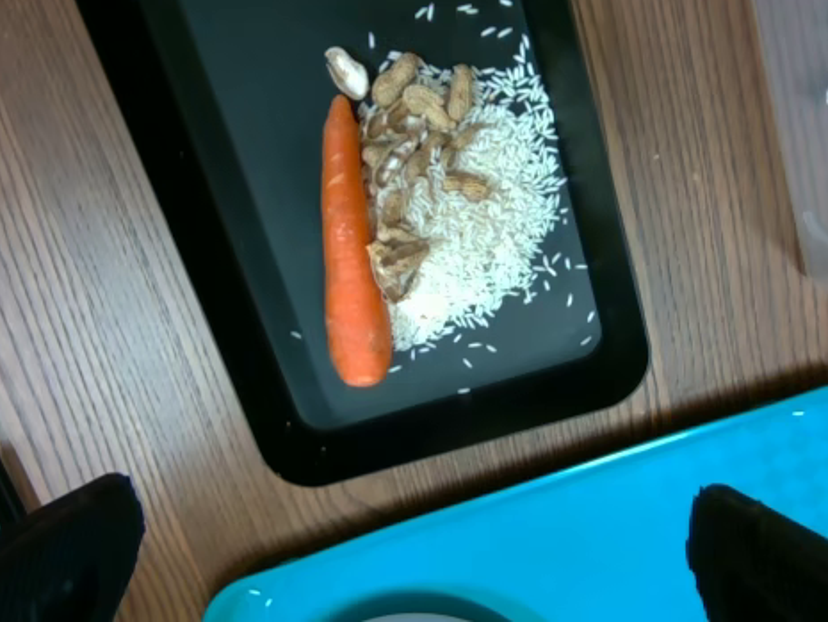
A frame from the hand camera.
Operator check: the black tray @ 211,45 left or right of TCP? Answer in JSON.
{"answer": "left"}
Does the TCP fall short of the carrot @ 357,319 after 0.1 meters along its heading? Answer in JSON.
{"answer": true}
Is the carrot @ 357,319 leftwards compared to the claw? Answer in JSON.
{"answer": true}
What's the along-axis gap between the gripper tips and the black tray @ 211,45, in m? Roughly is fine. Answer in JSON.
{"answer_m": 0.22}
